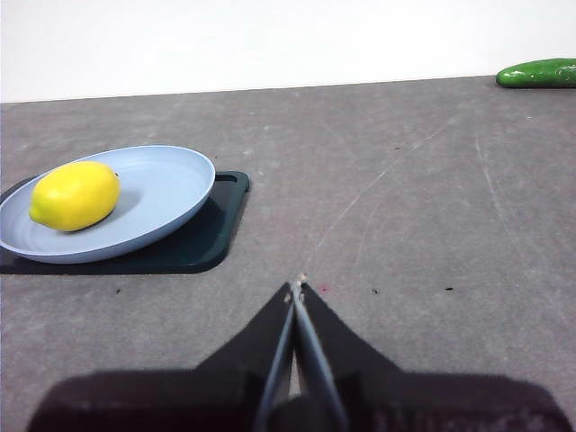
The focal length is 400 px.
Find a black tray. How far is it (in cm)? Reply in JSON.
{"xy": [194, 247], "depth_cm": 34.7}
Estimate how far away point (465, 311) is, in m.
0.277
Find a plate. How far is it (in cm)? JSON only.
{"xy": [166, 180], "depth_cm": 43.5}
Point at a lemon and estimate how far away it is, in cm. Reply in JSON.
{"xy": [76, 193], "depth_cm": 34.6}
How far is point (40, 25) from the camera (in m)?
0.712
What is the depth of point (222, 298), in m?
0.304
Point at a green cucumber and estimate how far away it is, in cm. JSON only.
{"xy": [553, 72], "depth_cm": 62.8}
